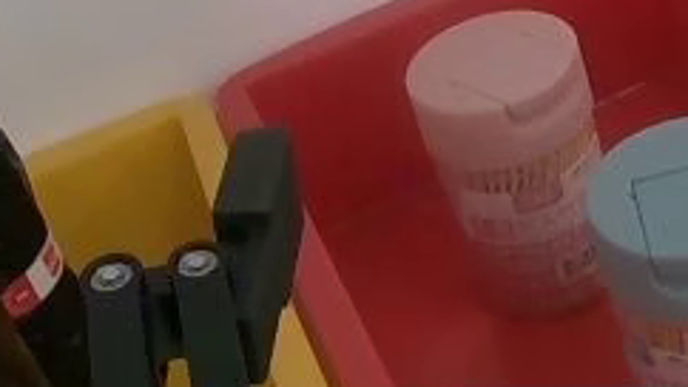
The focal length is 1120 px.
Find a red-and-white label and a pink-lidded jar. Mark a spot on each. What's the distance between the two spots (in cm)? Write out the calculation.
Red-and-white label: at (38, 274), depth ≈ 29.7 cm
Pink-lidded jar: at (498, 89), depth ≈ 31.5 cm
Gap in the image plane ≈ 13.2 cm
Depth gap = 31.5 - 29.7 = 1.8 cm
Total distance = √(gap in the image plane² + depth gap²) = √(13.2² + 1.8²) = 13.3 cm
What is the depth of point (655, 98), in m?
0.436
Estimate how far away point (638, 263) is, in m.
0.246
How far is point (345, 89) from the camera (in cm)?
39.2
